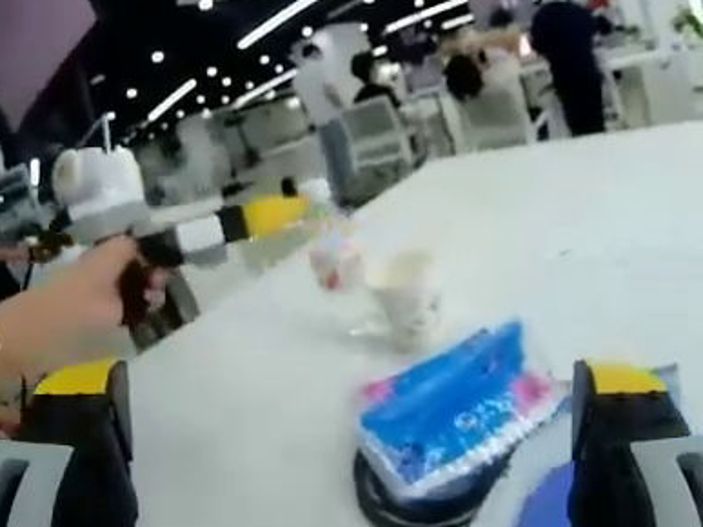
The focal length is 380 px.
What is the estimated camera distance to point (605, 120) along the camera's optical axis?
1.98 meters

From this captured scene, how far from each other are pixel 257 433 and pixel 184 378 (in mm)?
175

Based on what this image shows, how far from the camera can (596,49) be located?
5.917ft

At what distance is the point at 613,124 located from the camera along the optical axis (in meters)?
2.05

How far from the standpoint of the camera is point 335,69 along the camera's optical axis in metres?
3.37

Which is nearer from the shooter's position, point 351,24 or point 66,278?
point 66,278

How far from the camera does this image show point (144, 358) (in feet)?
1.73

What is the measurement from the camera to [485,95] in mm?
2065

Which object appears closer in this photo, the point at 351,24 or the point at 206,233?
the point at 206,233

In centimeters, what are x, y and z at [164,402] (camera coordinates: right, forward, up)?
(-22.3, 41.0, -17.8)

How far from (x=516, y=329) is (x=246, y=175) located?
513.5 cm

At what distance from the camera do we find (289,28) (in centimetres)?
454.4

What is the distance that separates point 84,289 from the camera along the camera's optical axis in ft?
0.77

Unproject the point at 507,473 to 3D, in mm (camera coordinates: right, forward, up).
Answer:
(95, 200, -134)

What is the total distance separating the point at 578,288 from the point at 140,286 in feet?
1.34

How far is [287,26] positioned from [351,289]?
5.32 meters

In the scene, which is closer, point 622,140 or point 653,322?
point 653,322

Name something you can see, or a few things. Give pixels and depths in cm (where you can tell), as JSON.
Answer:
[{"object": "dark round disc", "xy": [416, 509], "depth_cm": 20.3}, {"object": "worktop", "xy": [702, 260]}, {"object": "blue tissue pack", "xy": [455, 406], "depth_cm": 24.1}]
